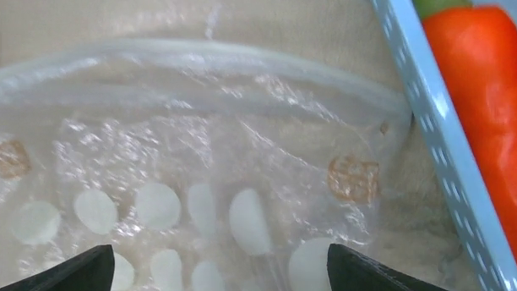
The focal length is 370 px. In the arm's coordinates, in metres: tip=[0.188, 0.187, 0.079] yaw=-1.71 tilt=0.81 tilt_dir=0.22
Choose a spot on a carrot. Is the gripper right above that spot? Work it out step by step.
Carrot: at (479, 51)
Where the gripper would land: (259, 227)
Error right in the image ≈ 0.097 m
Error up in the image ≈ 0.078 m
Image right, in the arm's axes = (cos(yaw), sin(yaw)) = (cos(-1.71), sin(-1.71)) = (-0.139, -0.990)
Image up, in the arm's axes = (-sin(yaw), cos(yaw)) = (0.990, -0.139)
Move = error right × image right + error up × image up = 0.097 × (-0.139, -0.990) + 0.078 × (0.990, -0.139) = (0.064, -0.107) m
Target = tip + move = (0.188, 0.187) + (0.064, -0.107) = (0.252, 0.080) m
Length of the move = √(0.064² + (-0.107)²) = 0.125 m
Lined up (within 0.02 m)? 0.125 ≥ 0.02, so no
